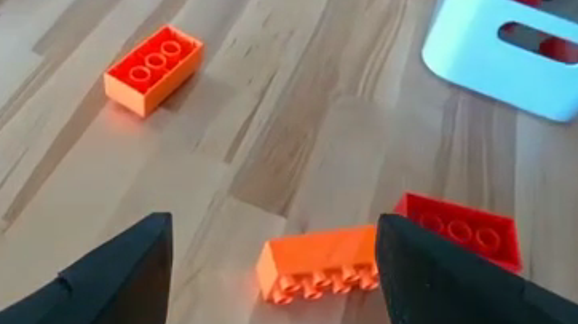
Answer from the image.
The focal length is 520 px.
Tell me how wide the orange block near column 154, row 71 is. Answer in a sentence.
My estimate is 3.8 cm.
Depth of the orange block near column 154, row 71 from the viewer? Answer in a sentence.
It's roughly 33.1 cm from the lens.
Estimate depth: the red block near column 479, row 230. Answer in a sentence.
It's 28.5 cm away.
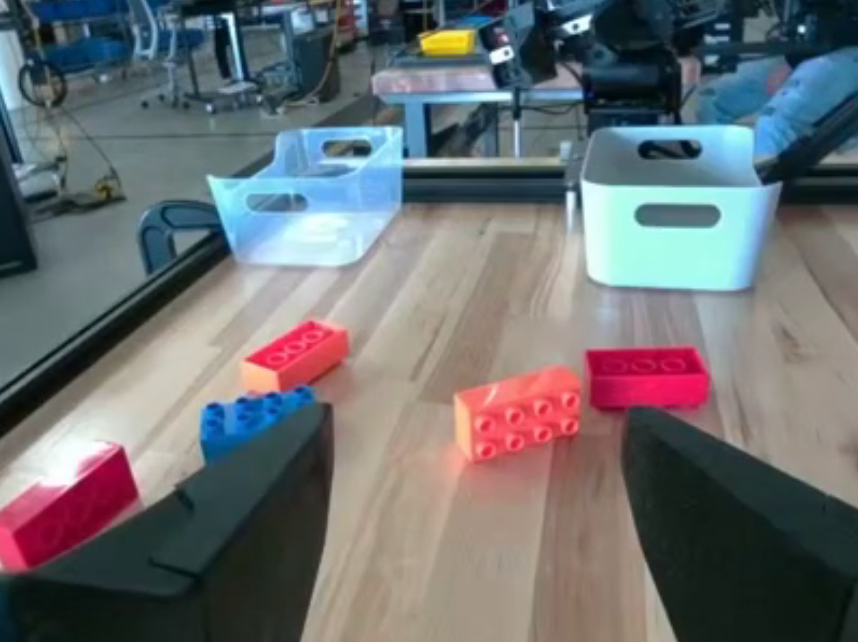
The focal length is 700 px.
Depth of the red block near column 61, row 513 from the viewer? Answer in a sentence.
It's roughly 31.2 cm from the lens.
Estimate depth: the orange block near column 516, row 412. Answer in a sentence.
It's 35.7 cm away.
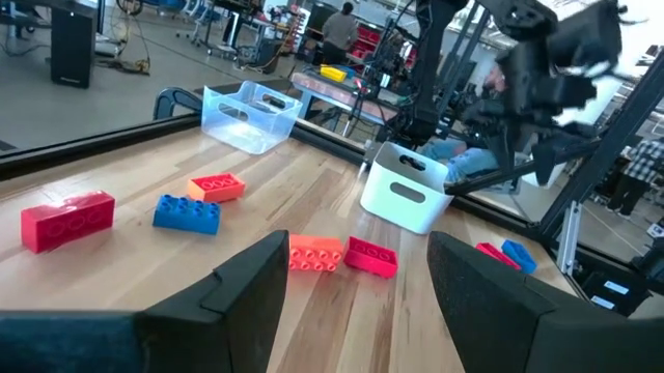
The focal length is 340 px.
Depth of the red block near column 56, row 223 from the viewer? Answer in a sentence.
It's roughly 27.0 cm from the lens.
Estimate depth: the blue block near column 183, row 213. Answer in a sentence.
It's 34.6 cm away.
